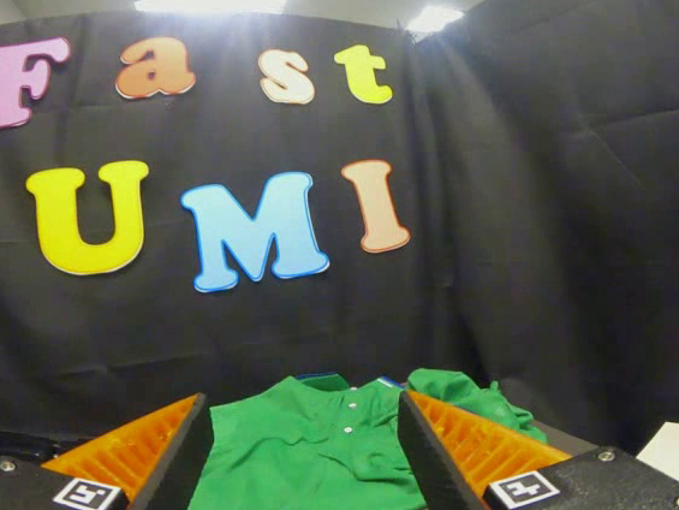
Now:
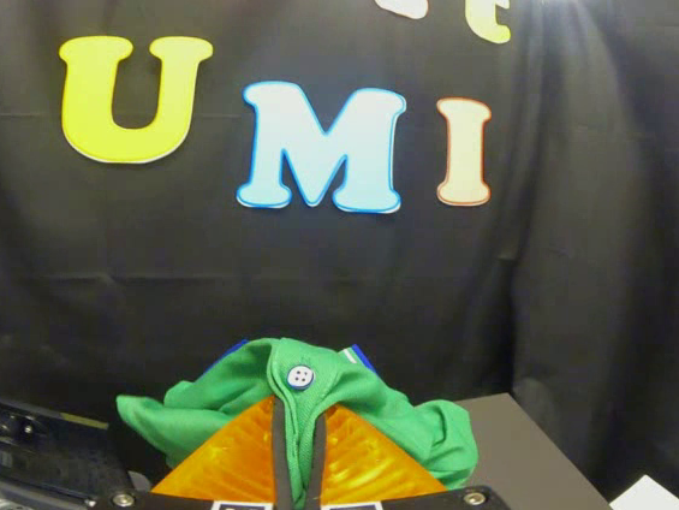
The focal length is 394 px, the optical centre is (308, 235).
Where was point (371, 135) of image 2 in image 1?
[291, 212]
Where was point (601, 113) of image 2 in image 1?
[484, 134]
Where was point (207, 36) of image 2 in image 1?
[141, 157]
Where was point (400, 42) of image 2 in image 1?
[297, 127]
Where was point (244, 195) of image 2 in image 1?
[200, 283]
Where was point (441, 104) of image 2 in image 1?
[345, 170]
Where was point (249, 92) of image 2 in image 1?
[185, 198]
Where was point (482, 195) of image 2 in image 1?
[402, 237]
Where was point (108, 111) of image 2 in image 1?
[76, 232]
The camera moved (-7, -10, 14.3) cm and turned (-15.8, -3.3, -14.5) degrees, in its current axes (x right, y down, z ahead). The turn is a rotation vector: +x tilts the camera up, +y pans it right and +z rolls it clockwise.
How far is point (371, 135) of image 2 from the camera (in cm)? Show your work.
Same point in image 1: (291, 212)
Lens distortion: too large to triangulate
Depth by eye: about 82.7 cm
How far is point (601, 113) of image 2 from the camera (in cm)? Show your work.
Same point in image 1: (484, 134)
Lens distortion: too large to triangulate
Depth by eye: about 73.7 cm
